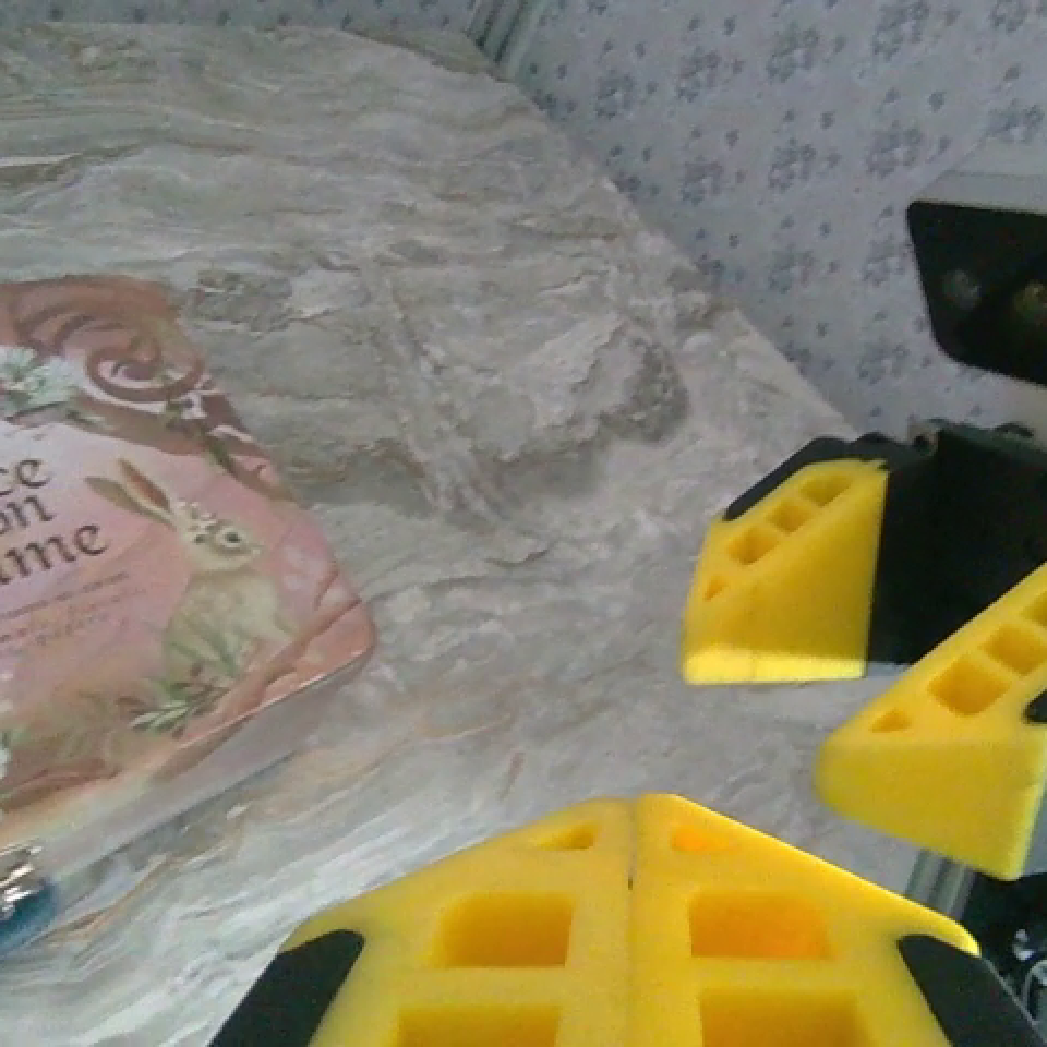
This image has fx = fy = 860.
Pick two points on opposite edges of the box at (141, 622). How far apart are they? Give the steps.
True size ~ 19.8 cm
Edges: (141, 282), (141, 834)
Apparent size = 834 - 282 = 552 px
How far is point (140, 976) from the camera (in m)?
0.274
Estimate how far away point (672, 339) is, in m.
0.659
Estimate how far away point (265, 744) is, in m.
0.295
